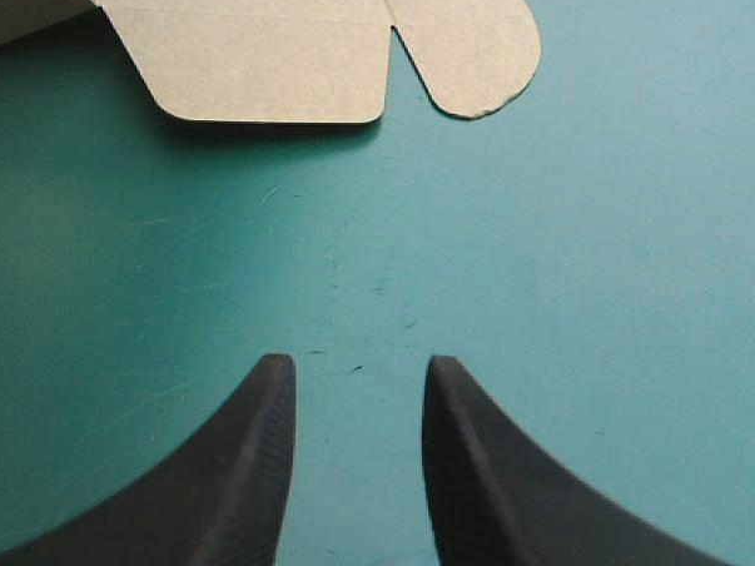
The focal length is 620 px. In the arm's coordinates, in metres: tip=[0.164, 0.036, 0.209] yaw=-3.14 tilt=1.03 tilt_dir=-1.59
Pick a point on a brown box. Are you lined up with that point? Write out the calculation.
Brown box: pixel (266, 54)
Spot straight below the gripper: (339, 549)
Offset right in the image: about -0.053 m
Offset up in the image: about 0.262 m
Image right, in the arm's axes = (cos(yaw), sin(yaw)) = (cos(-3.14), sin(-3.14)) = (-1.000, -0.002)
Image up, in the arm's axes = (-sin(yaw), cos(yaw)) = (0.002, -1.000)
Move = offset right * image right + offset up * image up = -0.053 * (-1.000, -0.002) + 0.262 * (0.002, -1.000) = (0.054, -0.262) m
Target = tip + move = (0.164, 0.036) + (0.054, -0.262) = (0.218, -0.226) m
Length of the move = sqrt(0.054^2 + (-0.262)^2) = 0.268 m
Lined up (within 0.02 m)? 0.268 >= 0.02, so no
